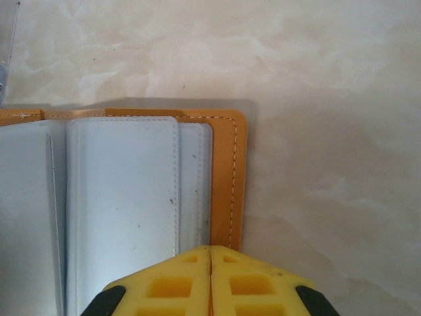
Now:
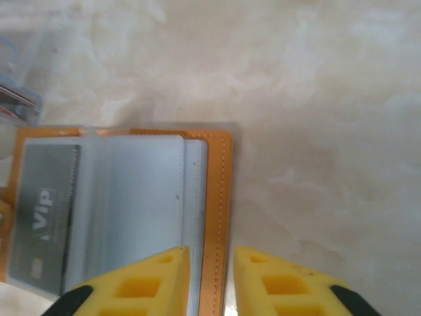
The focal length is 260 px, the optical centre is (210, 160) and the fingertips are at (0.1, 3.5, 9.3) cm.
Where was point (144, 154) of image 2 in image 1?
[123, 143]
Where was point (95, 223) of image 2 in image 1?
[70, 239]
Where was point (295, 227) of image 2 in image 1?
[343, 259]
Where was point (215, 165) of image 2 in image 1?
[223, 158]
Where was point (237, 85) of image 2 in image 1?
[266, 54]
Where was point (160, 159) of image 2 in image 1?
[146, 150]
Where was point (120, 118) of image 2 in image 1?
[104, 97]
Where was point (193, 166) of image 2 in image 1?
[193, 160]
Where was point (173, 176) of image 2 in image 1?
[165, 173]
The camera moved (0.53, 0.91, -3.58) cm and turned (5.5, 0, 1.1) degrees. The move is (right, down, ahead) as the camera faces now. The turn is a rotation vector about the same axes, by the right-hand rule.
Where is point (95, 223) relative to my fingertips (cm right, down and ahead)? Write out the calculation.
Match in image 1: (70, 239)
Lens distortion: small
Without the rotation = (70, 239) rotated by (-5.5, 0, -1.1) degrees = (67, 270)
Disparity in y = 270 - 223 = 47 px
Pixels from centre = 270 - 160 = 110 px
Depth = (focal length × move down - pixels from centre × move ahead) / disparity = (260 × 0.91 - 110 × (-3.58)) / 47 = (236.6 - (-393.8)) / 47 = 630.4 / 47 = 13.4 cm
Right of the camera = (x - centre x) × depth / focal length = (95 - 210) × 13.4 / 260 = -5.9 cm
Down from the camera = (y - centre y) × depth / focal length = (223 - 160) × 13.4 / 260 = 3.2 cm
From the fingertips = (right, down, depth) - fingertips = (-5.9, 3.2, 13.4) - (0.1, 3.5, 9.3) = (-6.0, -0.3, 4.1) cm
If I closed now, would that point be between the fingertips? no
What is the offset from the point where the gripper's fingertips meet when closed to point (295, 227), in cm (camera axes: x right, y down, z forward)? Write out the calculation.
Match in image 1: (343, 259)
Lens distortion: small
Without the rotation = (343, 259) rotated by (-5.5, 0, -1.1) degrees = (351, 286)
Disparity in y = 286 - 227 = 59 px
Pixels from centre = 286 - 160 = 126 px
Depth = (focal length × move down - pixels from centre × move ahead) / disparity = (260 × 0.91 - 126 × (-3.58)) / 59 = (236.6 - (-451.08)) / 59 = 687.68 / 59 = 11.7 cm
Right of the camera = (x - centre x) × depth / focal length = (295 - 210) × 11.7 / 260 = 3.8 cm
Down from the camera = (y - centre y) × depth / focal length = (227 - 160) × 11.7 / 260 = 3.0 cm
From the fingertips = (right, down, depth) - fingertips = (3.8, 3.0, 11.7) - (0.1, 3.5, 9.3) = (3.7, -0.5, 2.4) cm
If I closed now, would that point be between the fingertips? no
